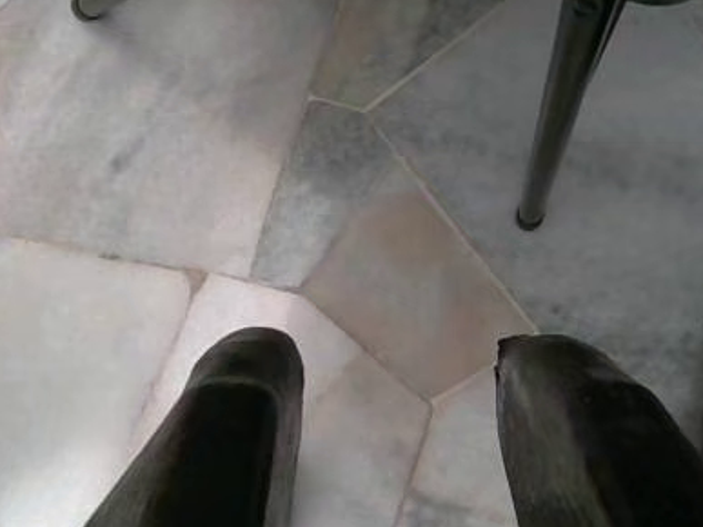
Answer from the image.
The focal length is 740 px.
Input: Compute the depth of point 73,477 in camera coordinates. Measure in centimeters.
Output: Roughly 62.3 centimeters
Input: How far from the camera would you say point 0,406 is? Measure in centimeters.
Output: Roughly 62.5 centimeters
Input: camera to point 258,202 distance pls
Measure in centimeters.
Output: Roughly 65.4 centimeters
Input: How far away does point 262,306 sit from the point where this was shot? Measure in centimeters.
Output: Roughly 64.7 centimeters
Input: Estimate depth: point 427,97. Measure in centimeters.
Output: Roughly 66.7 centimeters
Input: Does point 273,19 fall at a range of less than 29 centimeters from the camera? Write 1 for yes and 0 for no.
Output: 0
